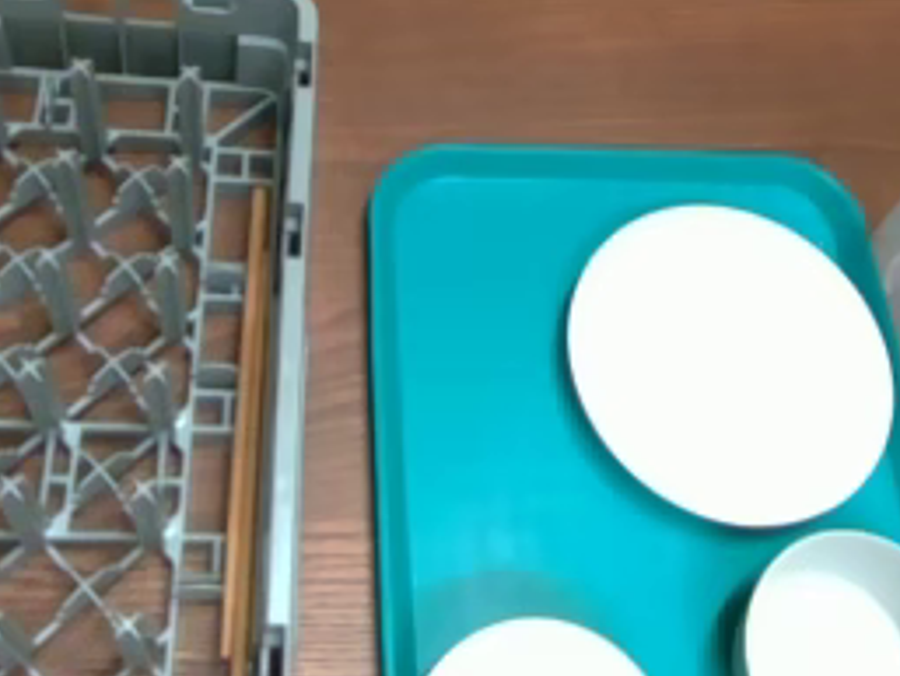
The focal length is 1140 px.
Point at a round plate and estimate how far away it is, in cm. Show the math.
Pixel: (726, 345)
Endpoints: (606, 240), (854, 488)
Size in the image = √((854 - 606)² + (488 - 240)²) = 351 px
Real size ≈ 18.6 cm
Distance = focal length · real size / size in the image = 1140 · 18.6 / 351 = 60.4 cm
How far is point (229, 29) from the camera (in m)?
0.611
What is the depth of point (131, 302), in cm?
58.8
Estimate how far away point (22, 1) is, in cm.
58.7
